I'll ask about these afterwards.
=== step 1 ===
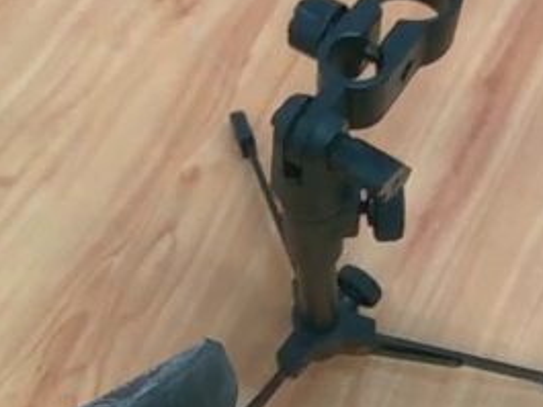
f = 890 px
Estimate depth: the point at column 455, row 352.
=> 387mm
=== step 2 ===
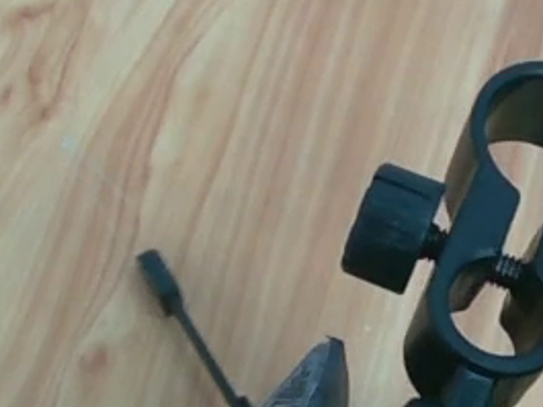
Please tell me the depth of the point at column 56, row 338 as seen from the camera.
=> 314mm
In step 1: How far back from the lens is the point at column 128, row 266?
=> 427mm
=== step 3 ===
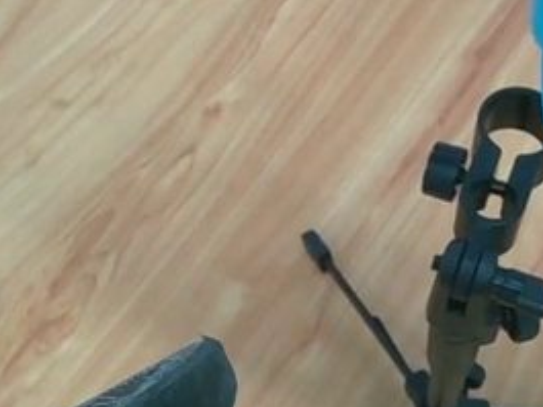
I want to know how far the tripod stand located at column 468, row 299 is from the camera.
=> 258mm
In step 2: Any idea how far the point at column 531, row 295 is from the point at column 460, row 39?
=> 269mm
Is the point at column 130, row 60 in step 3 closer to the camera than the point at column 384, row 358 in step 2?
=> Nope
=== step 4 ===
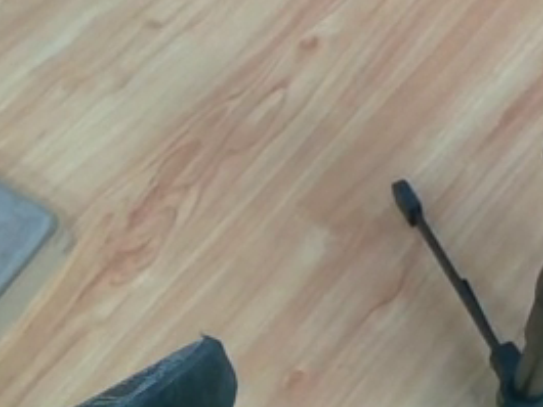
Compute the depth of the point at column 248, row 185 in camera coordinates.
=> 456mm
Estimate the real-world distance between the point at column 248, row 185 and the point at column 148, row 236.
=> 54mm
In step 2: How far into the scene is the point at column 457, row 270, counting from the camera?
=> 124mm
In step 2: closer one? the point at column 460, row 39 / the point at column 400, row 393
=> The point at column 400, row 393
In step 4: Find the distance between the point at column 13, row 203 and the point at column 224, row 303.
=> 104mm
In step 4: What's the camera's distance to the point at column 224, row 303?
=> 430mm
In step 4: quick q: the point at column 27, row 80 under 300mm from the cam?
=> Nope
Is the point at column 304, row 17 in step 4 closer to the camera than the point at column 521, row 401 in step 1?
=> Nope
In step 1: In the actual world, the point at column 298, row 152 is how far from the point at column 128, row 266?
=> 213mm
